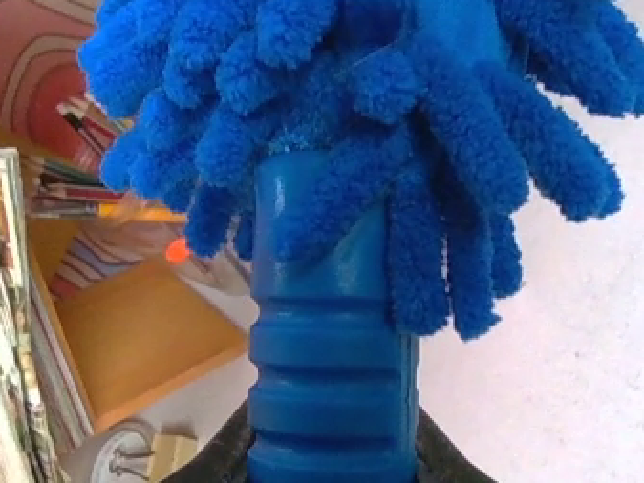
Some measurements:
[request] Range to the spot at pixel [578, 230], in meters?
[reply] 0.454 m
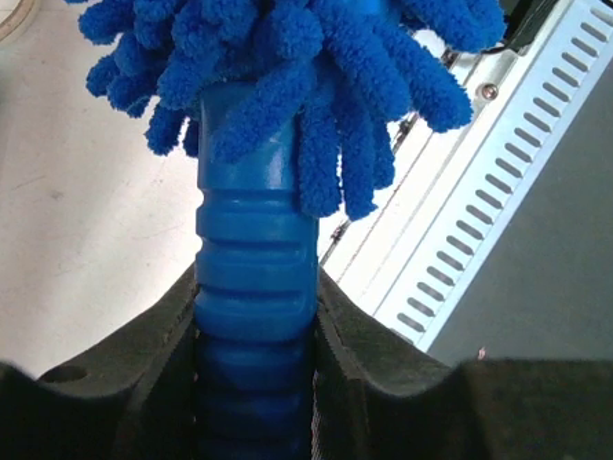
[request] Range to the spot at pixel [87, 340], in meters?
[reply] 0.311 m
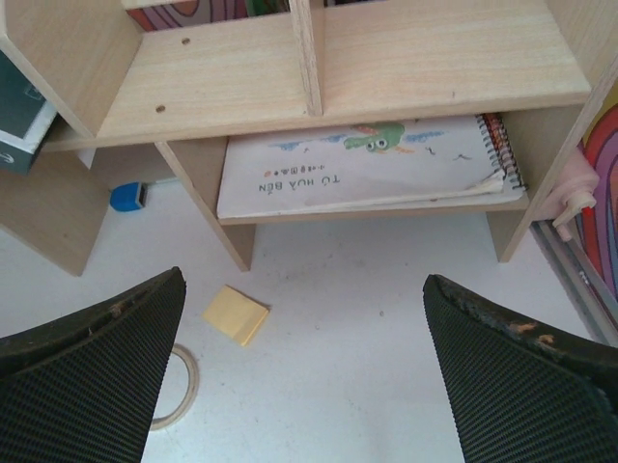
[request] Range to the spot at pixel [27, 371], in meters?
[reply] 0.066 m
